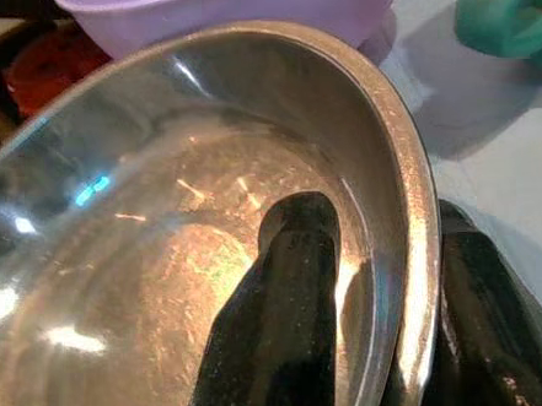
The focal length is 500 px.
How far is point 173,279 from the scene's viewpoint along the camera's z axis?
0.153 metres

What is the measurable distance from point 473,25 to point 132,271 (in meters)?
0.123

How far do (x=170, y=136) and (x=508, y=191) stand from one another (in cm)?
11.1

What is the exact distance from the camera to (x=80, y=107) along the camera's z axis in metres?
0.171

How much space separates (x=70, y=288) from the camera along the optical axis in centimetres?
17.1

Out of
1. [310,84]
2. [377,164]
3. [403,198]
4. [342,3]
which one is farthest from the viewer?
[342,3]

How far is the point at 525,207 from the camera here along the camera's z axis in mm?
130

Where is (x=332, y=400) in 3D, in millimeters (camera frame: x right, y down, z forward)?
(9, 29, 72)

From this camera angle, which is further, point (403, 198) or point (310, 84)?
point (310, 84)

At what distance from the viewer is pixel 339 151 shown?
0.131 meters

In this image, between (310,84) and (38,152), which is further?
(38,152)

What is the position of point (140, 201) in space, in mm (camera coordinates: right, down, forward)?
(-45, -1, 177)

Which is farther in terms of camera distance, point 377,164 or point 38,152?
point 38,152

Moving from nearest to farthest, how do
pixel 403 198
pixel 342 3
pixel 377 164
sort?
1. pixel 403 198
2. pixel 377 164
3. pixel 342 3

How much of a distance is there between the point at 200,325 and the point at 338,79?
0.075 m

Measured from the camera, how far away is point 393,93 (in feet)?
0.320

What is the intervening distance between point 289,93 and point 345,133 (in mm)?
25

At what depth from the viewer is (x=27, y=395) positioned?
0.153 meters

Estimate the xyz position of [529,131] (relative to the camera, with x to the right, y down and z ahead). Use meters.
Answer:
(0.080, -0.022, 0.147)

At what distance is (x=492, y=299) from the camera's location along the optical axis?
0.209ft

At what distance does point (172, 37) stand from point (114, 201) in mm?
61

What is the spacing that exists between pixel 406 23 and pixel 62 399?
19.0 cm

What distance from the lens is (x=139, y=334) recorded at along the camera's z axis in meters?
0.148
